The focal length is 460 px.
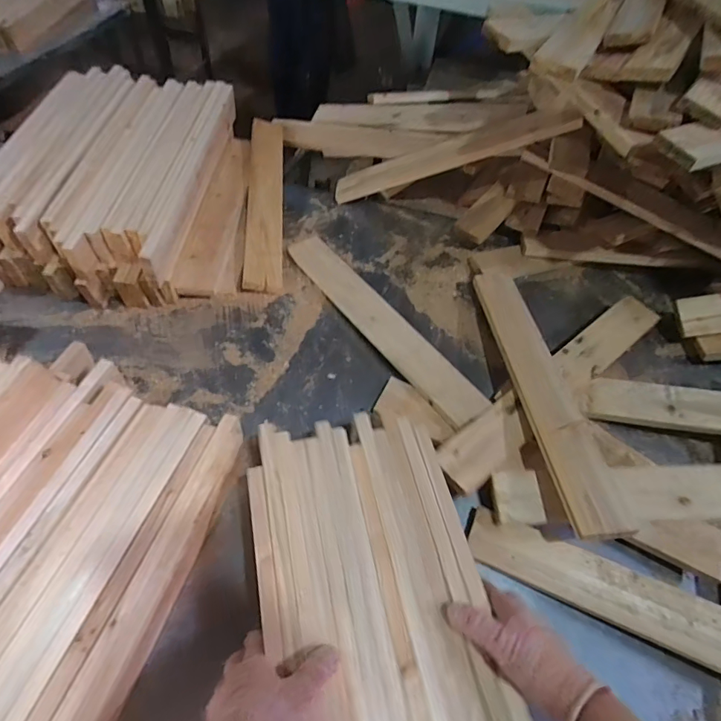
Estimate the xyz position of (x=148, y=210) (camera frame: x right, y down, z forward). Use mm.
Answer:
(-366, -258, 786)

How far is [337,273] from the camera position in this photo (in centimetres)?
88.5

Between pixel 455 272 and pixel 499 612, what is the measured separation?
64.2 cm

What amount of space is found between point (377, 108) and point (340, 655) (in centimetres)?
114.6

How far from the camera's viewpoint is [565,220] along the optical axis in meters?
0.98

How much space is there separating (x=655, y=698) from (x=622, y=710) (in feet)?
0.62

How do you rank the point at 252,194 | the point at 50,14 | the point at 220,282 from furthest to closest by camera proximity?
the point at 50,14, the point at 252,194, the point at 220,282

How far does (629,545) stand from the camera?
25.45 inches

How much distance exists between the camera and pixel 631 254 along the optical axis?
0.99 metres

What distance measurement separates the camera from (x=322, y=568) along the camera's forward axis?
0.52 m

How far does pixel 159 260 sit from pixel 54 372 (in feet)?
0.77

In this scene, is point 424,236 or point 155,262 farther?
point 424,236

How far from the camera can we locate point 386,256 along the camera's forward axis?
955mm

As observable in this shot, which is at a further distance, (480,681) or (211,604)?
(211,604)

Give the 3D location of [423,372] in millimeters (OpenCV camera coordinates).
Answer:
(102, 20, 741)

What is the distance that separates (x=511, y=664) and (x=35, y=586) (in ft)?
1.66

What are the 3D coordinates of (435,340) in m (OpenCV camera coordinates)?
(0.136, -0.036, 0.833)

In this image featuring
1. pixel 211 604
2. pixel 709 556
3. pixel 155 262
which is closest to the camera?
pixel 211 604

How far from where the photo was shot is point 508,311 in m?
0.82

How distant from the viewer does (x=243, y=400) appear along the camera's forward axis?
0.72m

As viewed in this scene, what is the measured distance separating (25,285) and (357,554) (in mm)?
771

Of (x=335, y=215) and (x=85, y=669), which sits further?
(x=335, y=215)

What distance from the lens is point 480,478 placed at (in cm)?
63.5
